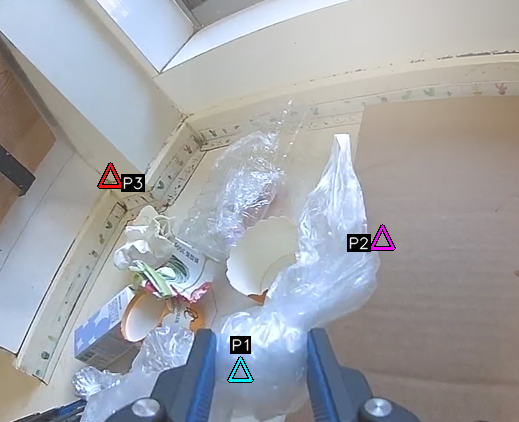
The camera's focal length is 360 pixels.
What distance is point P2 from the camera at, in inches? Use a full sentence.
Point P2 appears at a camera distance of 9.3 inches.
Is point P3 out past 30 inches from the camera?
No
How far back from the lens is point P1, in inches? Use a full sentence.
The distance from the camera to point P1 is 4.1 inches.
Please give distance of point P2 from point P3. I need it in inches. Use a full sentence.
The direct distance between point P2 and point P3 works out to 14.3 inches.
